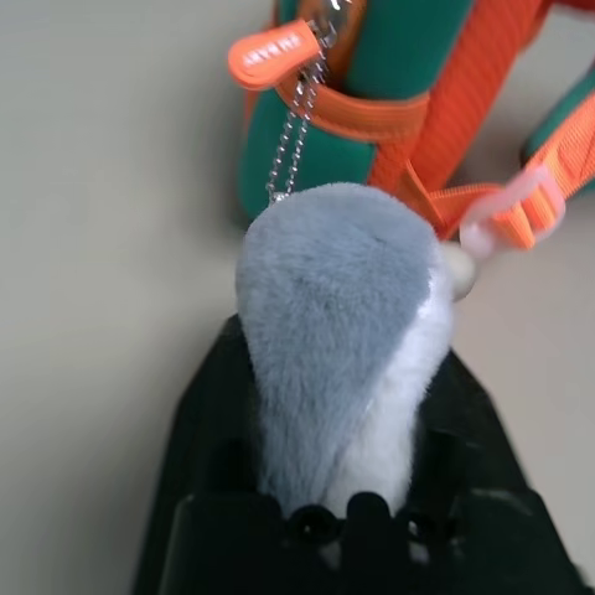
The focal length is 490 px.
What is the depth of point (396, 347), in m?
0.090
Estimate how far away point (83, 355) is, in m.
0.194
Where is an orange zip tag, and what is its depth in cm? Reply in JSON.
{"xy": [260, 58], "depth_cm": 13.9}
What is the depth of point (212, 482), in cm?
7.2
